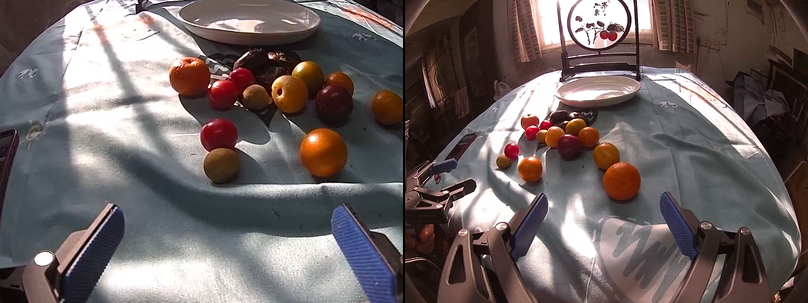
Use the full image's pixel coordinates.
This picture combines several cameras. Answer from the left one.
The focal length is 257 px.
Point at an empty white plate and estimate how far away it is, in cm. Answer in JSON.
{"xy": [211, 28], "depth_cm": 34.0}
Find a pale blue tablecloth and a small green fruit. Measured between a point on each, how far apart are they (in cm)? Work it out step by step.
Pale blue tablecloth: at (102, 101), depth ≈ 27.6 cm
Small green fruit: at (221, 165), depth ≈ 18.7 cm
Offset in the image plane ≈ 15.5 cm
Depth offset = 27.6 − 18.7 = 8.9 cm
Distance = √(offset in the image plane² + depth offset²) = √(15.5² + 8.9²) = 17.9 cm
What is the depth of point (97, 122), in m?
0.244
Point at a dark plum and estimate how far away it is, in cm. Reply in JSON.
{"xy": [334, 103], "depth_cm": 23.0}
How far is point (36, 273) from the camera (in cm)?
5.4
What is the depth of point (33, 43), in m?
0.423
